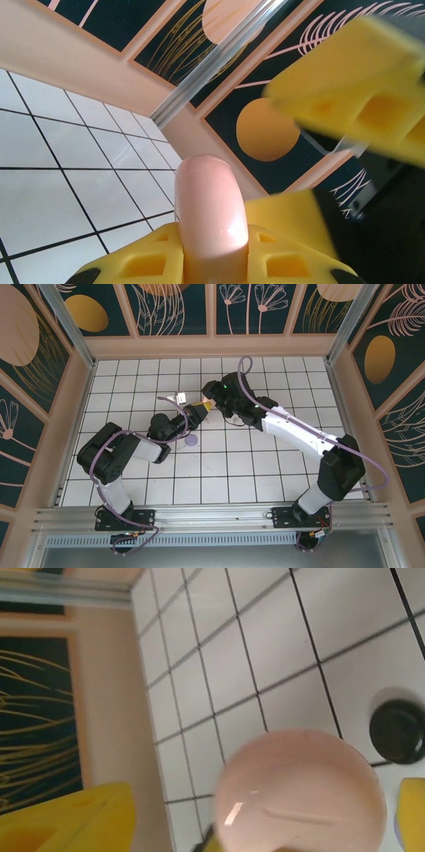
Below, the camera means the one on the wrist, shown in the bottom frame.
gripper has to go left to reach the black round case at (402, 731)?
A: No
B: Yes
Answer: A
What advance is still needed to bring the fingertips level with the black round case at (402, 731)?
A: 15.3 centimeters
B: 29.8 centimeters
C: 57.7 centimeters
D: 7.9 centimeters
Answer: A
